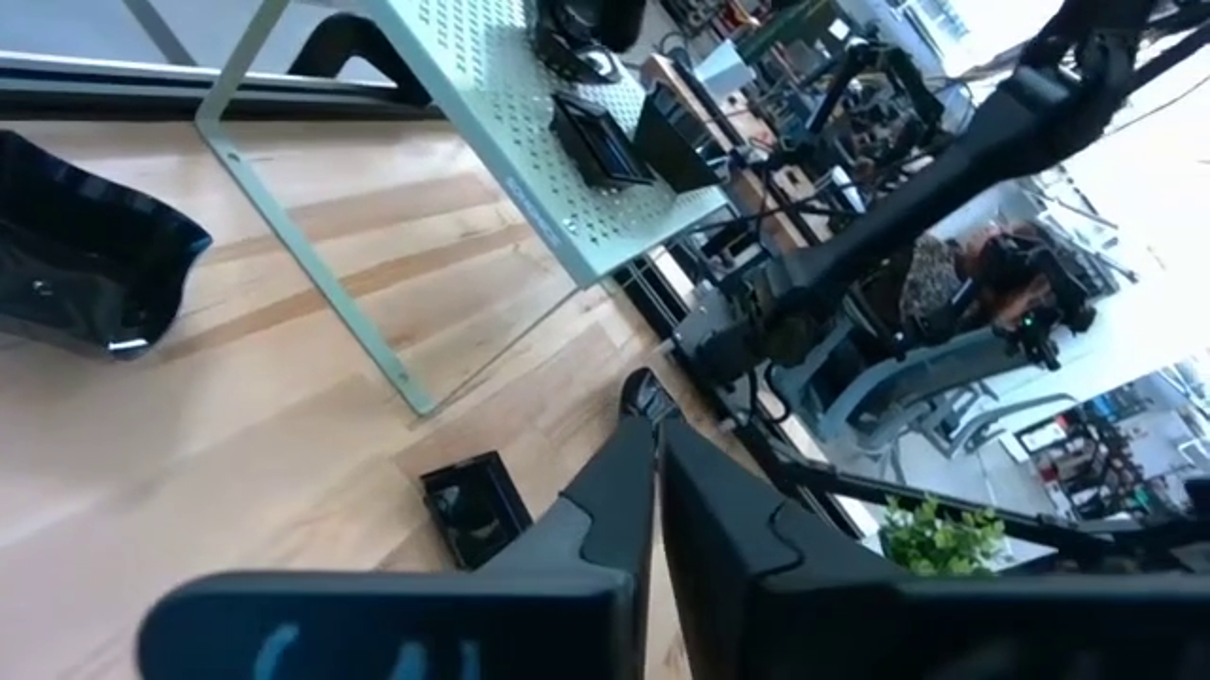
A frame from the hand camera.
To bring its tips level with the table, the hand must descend 230 mm.
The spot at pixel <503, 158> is 151 mm above the table.
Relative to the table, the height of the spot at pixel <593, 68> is 170 mm.
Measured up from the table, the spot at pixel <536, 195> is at 152 mm.
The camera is 287 mm above the table.
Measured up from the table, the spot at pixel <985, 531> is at 159 mm.
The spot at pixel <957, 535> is 138 mm above the table.
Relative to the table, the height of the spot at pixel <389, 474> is 0 mm.
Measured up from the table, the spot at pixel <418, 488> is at 0 mm.
